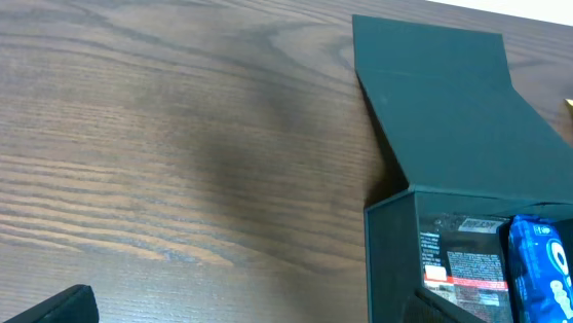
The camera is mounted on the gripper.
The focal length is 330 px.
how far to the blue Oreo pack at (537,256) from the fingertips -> Approximately 0.341 m
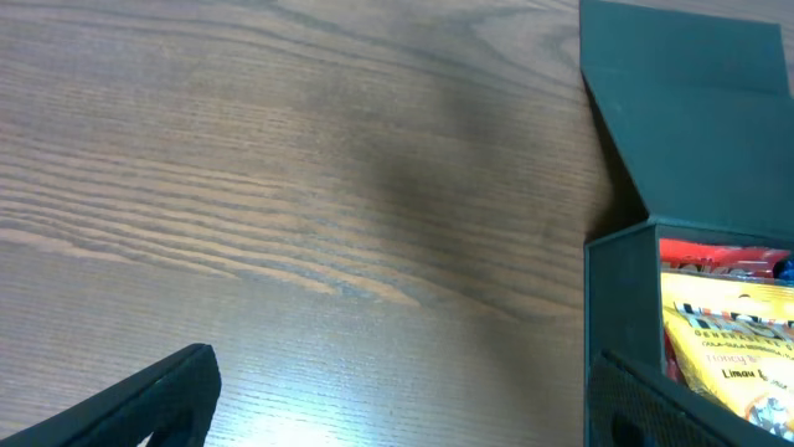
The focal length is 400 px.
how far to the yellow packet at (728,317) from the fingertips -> Approximately 0.262 m
